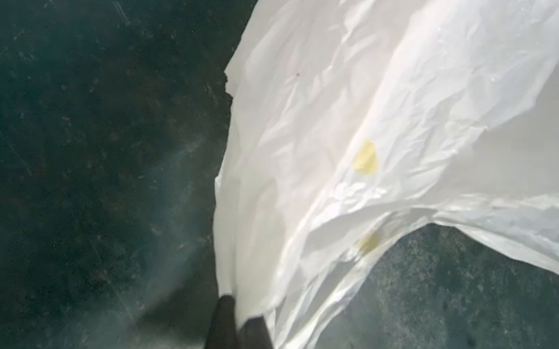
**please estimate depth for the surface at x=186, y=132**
It's 15.2 centimetres away.

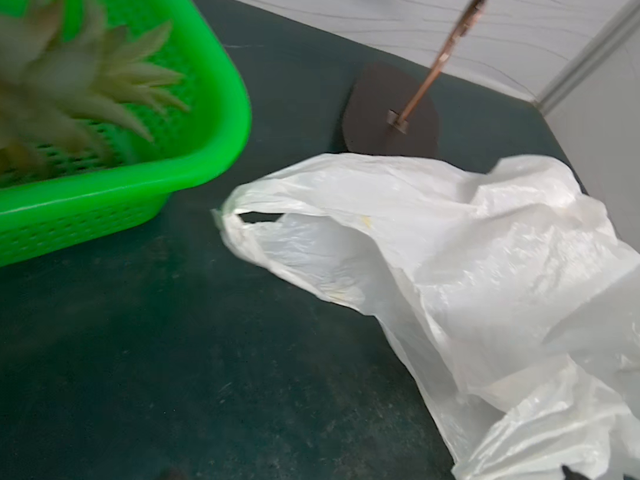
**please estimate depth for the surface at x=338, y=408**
It's 27.3 centimetres away.

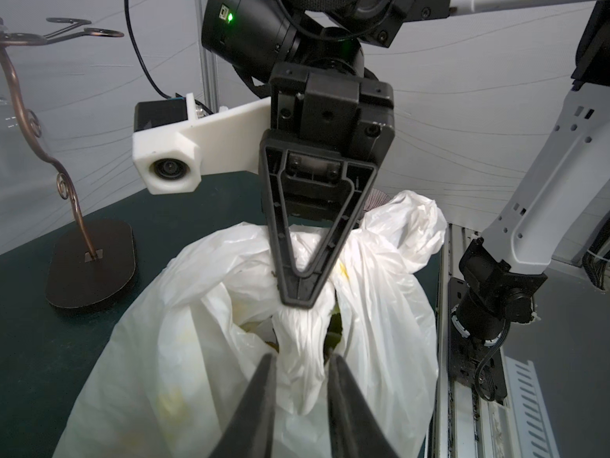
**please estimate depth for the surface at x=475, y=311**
It's 38.8 centimetres away.

